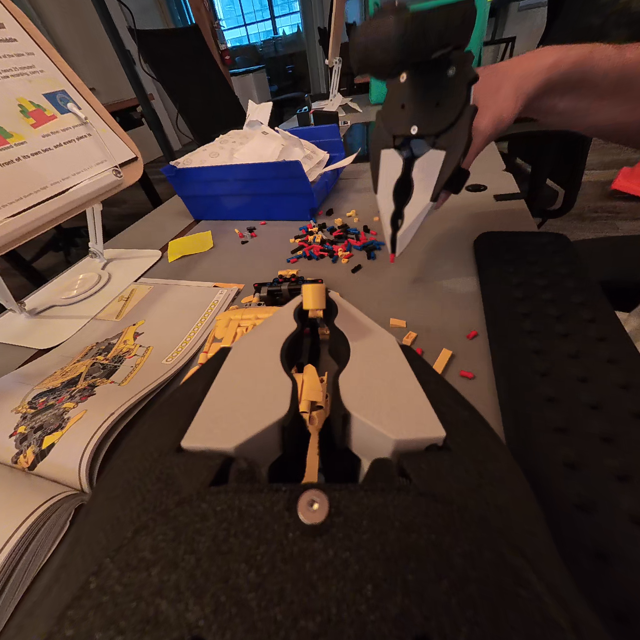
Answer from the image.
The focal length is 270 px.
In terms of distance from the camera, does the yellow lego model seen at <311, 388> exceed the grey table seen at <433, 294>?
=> no
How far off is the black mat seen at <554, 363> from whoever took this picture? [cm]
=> 20.7
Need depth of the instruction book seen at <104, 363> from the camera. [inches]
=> 11.6
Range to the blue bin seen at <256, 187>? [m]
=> 0.457
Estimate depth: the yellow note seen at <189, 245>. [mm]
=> 481
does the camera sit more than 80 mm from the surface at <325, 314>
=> yes
